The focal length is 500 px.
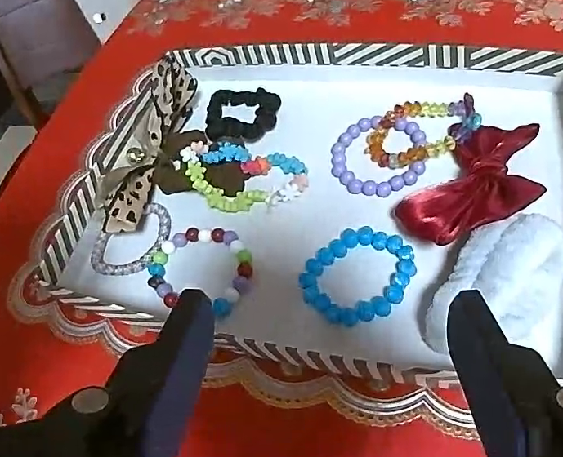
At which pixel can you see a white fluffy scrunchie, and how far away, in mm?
[505,277], 217 mm

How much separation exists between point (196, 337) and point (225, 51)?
0.327 meters

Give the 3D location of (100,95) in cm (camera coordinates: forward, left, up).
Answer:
(46.7, 18.2, 12.8)

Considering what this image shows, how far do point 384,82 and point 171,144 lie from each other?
16.7 centimetres

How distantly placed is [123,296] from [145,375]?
242mm

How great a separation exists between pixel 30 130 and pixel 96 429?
2087 mm

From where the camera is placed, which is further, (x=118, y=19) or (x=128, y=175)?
(x=118, y=19)

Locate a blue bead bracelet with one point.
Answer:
(356, 277)

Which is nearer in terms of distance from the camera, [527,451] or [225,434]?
[527,451]

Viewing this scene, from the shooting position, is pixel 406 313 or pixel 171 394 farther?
pixel 406 313

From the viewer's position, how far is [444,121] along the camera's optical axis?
1.088ft

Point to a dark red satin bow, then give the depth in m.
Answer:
[468,195], 0.264 m

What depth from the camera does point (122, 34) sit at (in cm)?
52.8

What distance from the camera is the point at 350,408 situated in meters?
0.248

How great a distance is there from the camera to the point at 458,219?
0.258 metres

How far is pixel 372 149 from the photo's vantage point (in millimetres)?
332

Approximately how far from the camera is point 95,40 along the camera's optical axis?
2.956ft

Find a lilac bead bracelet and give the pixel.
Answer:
[341, 166]

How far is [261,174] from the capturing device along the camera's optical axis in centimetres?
34.4

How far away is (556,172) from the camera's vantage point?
284mm

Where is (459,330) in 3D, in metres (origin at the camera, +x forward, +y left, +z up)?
(0.108, -0.040, -0.024)
